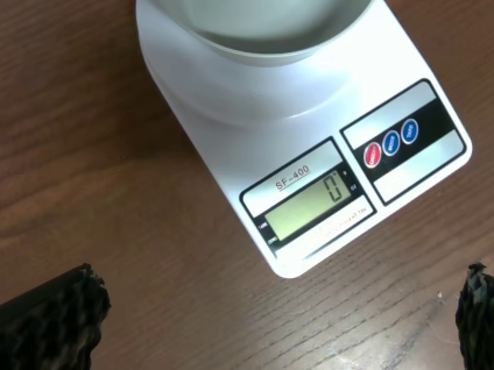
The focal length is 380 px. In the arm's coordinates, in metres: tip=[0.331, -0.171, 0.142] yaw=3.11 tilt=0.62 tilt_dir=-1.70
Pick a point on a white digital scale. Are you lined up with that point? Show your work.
White digital scale: pixel (326, 135)
Going straight down, the gripper lands at: (267, 252)
Gap right in the picture ≈ 0.035 m
Gap up in the picture ≈ 0.070 m
Picture right, in the arm's axes = (cos(yaw), sin(yaw)) = (cos(3.11), sin(3.11)) = (-1.000, 0.032)
Picture up, in the arm's axes = (-sin(yaw), cos(yaw)) = (-0.032, -1.000)
Move = gap right * picture right + gap up * picture up = 0.035 * (-1.000, 0.032) + 0.070 * (-0.032, -1.000) = (-0.037, -0.069) m
Target = tip + move = (0.331, -0.171) + (-0.037, -0.069) = (0.294, -0.240) m
Length of the move = sqrt((-0.037)^2 + (-0.069)^2) = 0.078 m
Lined up (within 0.02 m)? 0.078 >= 0.02, so no
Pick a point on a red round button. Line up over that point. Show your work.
Red round button: pixel (373, 153)
Going straight down, the gripper lands at: (267, 252)
Gap right in the picture ≈ 0.064 m
Gap up in the picture ≈ 0.061 m
Picture right, in the arm's axes = (cos(yaw), sin(yaw)) = (cos(3.11), sin(3.11)) = (-1.000, 0.032)
Picture up, in the arm's axes = (-sin(yaw), cos(yaw)) = (-0.032, -1.000)
Move = gap right * picture right + gap up * picture up = 0.064 * (-1.000, 0.032) + 0.061 * (-0.032, -1.000) = (-0.066, -0.059) m
Target = tip + move = (0.331, -0.171) + (-0.066, -0.059) = (0.265, -0.230) m
Length of the move = sqrt((-0.066)^2 + (-0.059)^2) = 0.089 m
Lined up before moving (within 0.02 m)? 0.089 >= 0.02, so no
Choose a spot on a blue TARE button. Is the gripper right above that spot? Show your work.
Blue TARE button: pixel (410, 129)
Going straight down, the gripper lands at: (267, 252)
Gap right in the picture ≈ 0.089 m
Gap up in the picture ≈ 0.076 m
Picture right, in the arm's axes = (cos(yaw), sin(yaw)) = (cos(3.11), sin(3.11)) = (-1.000, 0.032)
Picture up, in the arm's axes = (-sin(yaw), cos(yaw)) = (-0.032, -1.000)
Move = gap right * picture right + gap up * picture up = 0.089 * (-1.000, 0.032) + 0.076 * (-0.032, -1.000) = (-0.091, -0.073) m
Target = tip + move = (0.331, -0.171) + (-0.091, -0.073) = (0.240, -0.244) m
Length of the move = sqrt((-0.091)^2 + (-0.073)^2) = 0.117 m
Lined up (within 0.02 m)? 0.117 >= 0.02, so no
